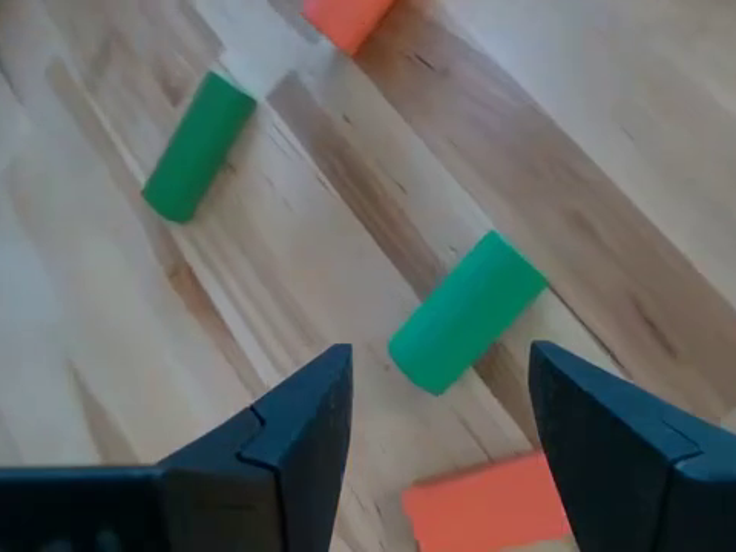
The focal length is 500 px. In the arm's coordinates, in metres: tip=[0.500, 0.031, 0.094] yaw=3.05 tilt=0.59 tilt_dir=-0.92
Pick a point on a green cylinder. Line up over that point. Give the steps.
Green cylinder: pixel (466, 313)
Spot straight below the gripper: (525, 338)
Gap right in the image ≈ -0.016 m
Gap up in the image ≈ 0.010 m
Image right, in the arm's axes = (cos(yaw), sin(yaw)) = (cos(3.05), sin(3.05)) = (-0.996, 0.091)
Image up, in the arm's axes = (-sin(yaw), cos(yaw)) = (-0.091, -0.996)
Move = gap right · image right + gap up · image up = -0.016 · (-0.996, 0.091) + 0.010 · (-0.091, -0.996) = (0.015, -0.011) m
Goal = tip + move = (0.500, 0.031) + (0.015, -0.011) = (0.515, 0.020) m
Distance to move = √(0.015² + (-0.011)²) = 0.019 m
Lined up before the move (within 0.02 m)? 0.019 < 0.02, so yes
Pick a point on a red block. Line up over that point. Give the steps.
Red block: pixel (491, 506)
Spot straight below the gripper: (525, 338)
Gap right in the image ≈ -0.010 m
Gap up in the image ≈ -0.063 m
Image right, in the arm's axes = (cos(yaw), sin(yaw)) = (cos(3.05), sin(3.05)) = (-0.996, 0.091)
Image up, in the arm's axes = (-sin(yaw), cos(yaw)) = (-0.091, -0.996)
Move = gap right · image right + gap up · image up = -0.010 · (-0.996, 0.091) + (-0.063) · (-0.091, -0.996) = (0.016, 0.062) m
Goal = tip + move = (0.500, 0.031) + (0.016, 0.062) = (0.516, 0.093) m
Distance to move = √(0.016² + 0.062²) = 0.064 m
Lined up before the move (within 0.02 m)? 0.064 ≥ 0.02, so no
